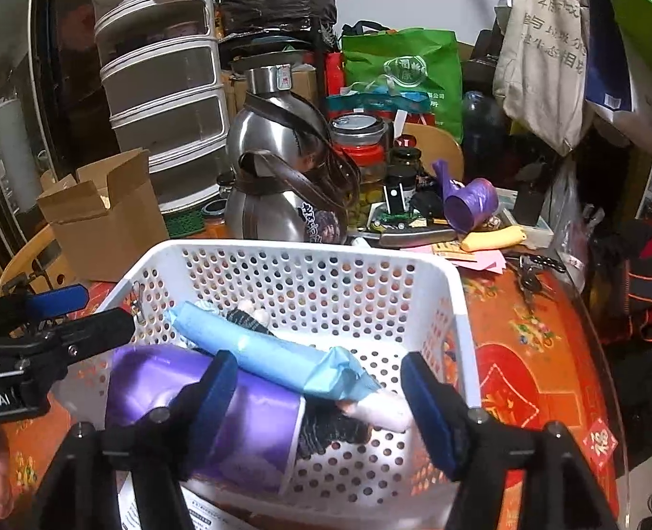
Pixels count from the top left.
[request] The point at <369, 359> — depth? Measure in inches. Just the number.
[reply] 11.6
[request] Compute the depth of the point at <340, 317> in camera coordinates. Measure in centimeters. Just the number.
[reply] 30.1
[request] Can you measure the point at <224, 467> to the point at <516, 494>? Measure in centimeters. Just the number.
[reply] 25.6
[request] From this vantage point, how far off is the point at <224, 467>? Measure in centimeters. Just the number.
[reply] 12.4
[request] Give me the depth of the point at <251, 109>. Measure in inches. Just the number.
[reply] 11.2
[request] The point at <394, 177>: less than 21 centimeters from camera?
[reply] no
